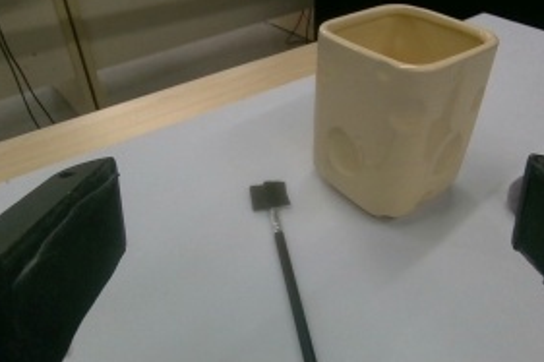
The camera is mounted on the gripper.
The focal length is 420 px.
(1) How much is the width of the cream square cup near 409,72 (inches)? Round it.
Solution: approx. 4 in
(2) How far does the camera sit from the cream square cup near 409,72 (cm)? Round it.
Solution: approx. 20 cm
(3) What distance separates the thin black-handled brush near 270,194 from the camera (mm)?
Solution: approx. 285 mm
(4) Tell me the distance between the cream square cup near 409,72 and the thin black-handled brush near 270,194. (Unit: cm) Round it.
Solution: approx. 13 cm
